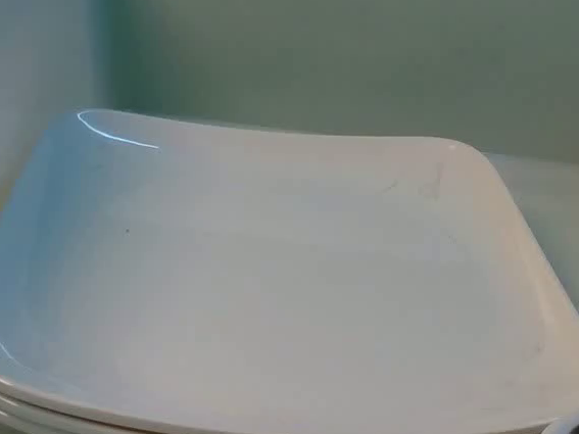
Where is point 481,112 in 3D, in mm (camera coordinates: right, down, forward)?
(122, -66, 586)

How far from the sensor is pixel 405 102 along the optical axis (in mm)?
585

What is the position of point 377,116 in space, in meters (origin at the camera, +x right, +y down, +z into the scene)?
(0.056, -0.064, 0.590)

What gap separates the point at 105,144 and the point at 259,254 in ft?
0.37

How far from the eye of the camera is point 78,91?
0.53 m

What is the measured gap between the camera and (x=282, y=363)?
0.35 m

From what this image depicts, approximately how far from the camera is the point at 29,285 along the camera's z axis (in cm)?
36.3

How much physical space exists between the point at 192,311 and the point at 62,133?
0.473 ft

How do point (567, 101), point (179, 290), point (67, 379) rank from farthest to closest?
1. point (567, 101)
2. point (179, 290)
3. point (67, 379)

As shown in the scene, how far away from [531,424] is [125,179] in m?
0.23

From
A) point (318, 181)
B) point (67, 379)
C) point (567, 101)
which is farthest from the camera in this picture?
point (567, 101)

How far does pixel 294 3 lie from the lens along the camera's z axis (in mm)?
558

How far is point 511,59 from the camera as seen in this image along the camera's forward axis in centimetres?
56.8

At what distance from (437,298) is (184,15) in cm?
26.3

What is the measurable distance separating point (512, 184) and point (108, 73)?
0.853 feet

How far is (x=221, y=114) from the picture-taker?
0.59 metres

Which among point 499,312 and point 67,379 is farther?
point 499,312

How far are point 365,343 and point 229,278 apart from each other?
68 mm

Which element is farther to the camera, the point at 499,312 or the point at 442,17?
the point at 442,17

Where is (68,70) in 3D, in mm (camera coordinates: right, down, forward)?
(-122, -81, 514)

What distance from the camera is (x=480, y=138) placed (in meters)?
0.59

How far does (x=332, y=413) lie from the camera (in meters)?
0.32

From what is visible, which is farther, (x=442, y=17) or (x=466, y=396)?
(x=442, y=17)
